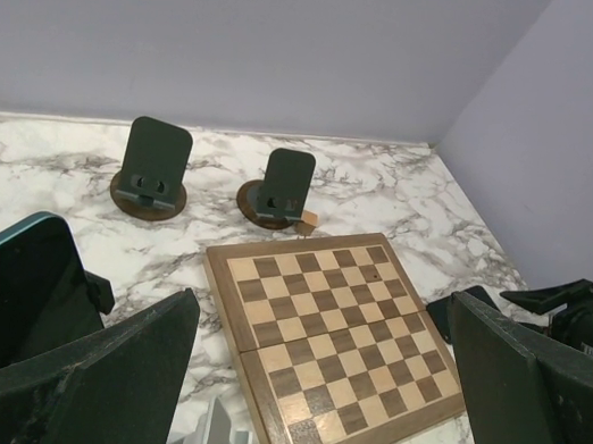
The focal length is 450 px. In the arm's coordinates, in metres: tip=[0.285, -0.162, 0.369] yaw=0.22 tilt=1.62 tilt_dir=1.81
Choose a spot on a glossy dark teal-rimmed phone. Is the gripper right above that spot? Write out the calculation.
Glossy dark teal-rimmed phone: pixel (19, 287)
Spot straight below the gripper: below the image
Error right in the image ≈ -0.113 m
Error up in the image ≈ 0.043 m
Image right, in the arm's axes = (cos(yaw), sin(yaw)) = (cos(0.22), sin(0.22)) = (0.976, 0.218)
Image up, in the arm's axes = (-sin(yaw), cos(yaw)) = (-0.218, 0.976)
Move = error right × image right + error up × image up = -0.113 × (0.976, 0.218) + 0.043 × (-0.218, 0.976) = (-0.120, 0.017) m
Target = tip + move = (0.285, -0.162) + (-0.120, 0.017) = (0.165, -0.145) m
Length of the move = √((-0.120)² + 0.017²) = 0.121 m
Lined up (within 0.02 m)? 0.121 ≥ 0.02, so no
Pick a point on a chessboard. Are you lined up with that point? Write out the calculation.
Chessboard: pixel (333, 337)
Spot straight below the gripper: below the image
Error right in the image ≈ 0.153 m
Error up in the image ≈ 0.203 m
Image right, in the arm's axes = (cos(yaw), sin(yaw)) = (cos(0.22), sin(0.22)) = (0.976, 0.218)
Image up, in the arm's axes = (-sin(yaw), cos(yaw)) = (-0.218, 0.976)
Move = error right × image right + error up × image up = 0.153 × (0.976, 0.218) + 0.203 × (-0.218, 0.976) = (0.105, 0.231) m
Target = tip + move = (0.285, -0.162) + (0.105, 0.231) = (0.390, 0.069) m
Length of the move = √(0.105² + 0.231²) = 0.254 m
Lined up (within 0.02 m)? 0.254 ≥ 0.02, so no
